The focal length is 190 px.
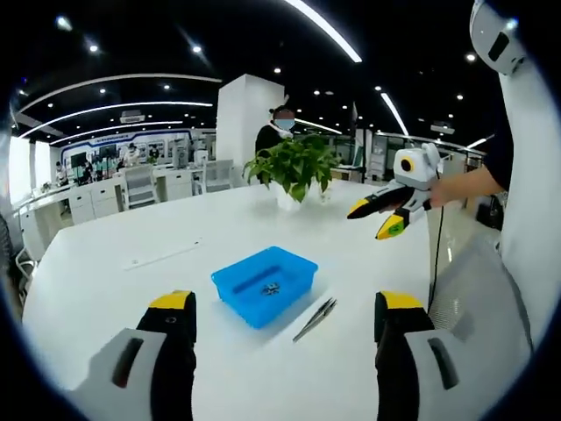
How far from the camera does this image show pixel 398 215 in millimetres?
251

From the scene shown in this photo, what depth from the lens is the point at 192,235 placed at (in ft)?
1.796

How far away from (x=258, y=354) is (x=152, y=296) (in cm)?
23.8

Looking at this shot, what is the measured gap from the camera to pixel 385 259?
446 millimetres

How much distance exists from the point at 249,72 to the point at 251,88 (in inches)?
20.07

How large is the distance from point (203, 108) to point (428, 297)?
6079 millimetres

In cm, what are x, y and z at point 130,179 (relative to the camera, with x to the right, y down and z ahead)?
(-199.9, -41.5, 175.9)

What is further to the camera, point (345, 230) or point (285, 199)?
point (285, 199)

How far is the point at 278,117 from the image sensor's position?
157.6 cm

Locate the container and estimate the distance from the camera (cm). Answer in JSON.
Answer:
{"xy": [264, 283], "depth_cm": 35.8}

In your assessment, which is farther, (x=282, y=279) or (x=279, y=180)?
(x=279, y=180)

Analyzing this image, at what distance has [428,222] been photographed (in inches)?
28.86

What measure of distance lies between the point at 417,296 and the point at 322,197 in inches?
26.85

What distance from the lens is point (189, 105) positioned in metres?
4.315

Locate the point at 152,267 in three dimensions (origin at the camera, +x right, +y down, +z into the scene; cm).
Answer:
(-32.8, 13.9, 36.2)

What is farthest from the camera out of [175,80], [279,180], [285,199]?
[175,80]

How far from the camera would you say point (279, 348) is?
0.214 metres

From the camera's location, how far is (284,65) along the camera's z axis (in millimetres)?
2724
